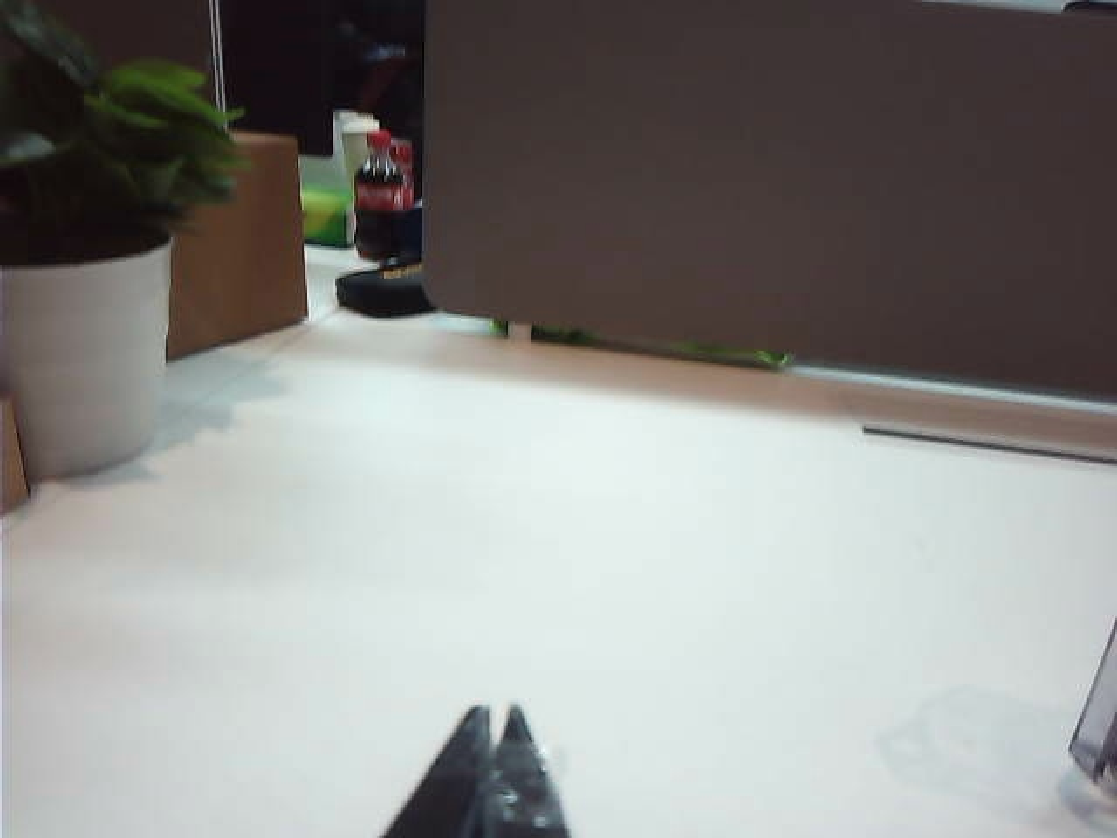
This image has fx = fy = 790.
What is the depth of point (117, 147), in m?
0.46
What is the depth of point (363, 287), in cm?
87.8
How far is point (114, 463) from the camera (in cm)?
51.7
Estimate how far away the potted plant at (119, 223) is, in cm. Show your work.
Actual span ≈ 24.0 cm
Opposite edges: (119, 65), (119, 460)
Apparent span = 460 - 65 = 395 px
Distance from the camera = focal length × actual span / apparent span = 790 × 24.0 / 395 = 48.0 cm
